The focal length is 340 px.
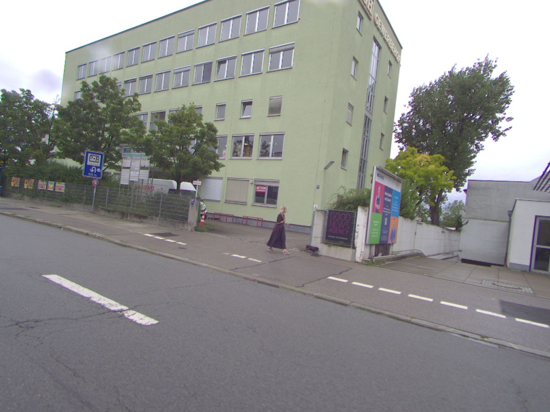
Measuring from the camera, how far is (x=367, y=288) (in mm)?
8561

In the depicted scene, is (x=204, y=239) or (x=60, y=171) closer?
(x=204, y=239)

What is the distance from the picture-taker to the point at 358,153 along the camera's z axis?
90.3 ft

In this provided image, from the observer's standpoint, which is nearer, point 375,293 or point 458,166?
point 375,293

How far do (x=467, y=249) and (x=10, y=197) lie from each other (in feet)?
146

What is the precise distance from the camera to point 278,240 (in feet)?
41.3

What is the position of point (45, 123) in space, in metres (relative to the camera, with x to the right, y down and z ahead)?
(-18.45, -6.38, 26.93)

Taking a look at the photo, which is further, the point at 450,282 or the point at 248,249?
the point at 248,249

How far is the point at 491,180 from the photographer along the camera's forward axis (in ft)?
135

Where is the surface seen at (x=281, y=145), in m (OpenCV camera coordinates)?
(0.56, -5.03, 29.62)

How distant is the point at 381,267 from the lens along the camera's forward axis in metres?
11.7

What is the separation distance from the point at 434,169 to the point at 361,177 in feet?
35.9

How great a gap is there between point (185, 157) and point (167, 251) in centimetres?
740

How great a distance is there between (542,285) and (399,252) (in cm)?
504

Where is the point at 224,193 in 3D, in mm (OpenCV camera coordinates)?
(-4109, -984, 27815)

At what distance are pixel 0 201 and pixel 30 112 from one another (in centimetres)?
785

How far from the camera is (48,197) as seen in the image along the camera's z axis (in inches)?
966

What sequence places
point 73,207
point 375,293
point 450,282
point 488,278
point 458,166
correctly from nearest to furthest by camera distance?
1. point 375,293
2. point 450,282
3. point 488,278
4. point 73,207
5. point 458,166

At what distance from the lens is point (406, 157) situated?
19921mm

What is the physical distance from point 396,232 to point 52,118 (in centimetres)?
2750

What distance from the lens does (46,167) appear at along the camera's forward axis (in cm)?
2559

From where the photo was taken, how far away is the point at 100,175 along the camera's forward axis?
21.0 m

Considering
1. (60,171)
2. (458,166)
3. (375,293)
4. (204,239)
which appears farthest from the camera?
(458,166)
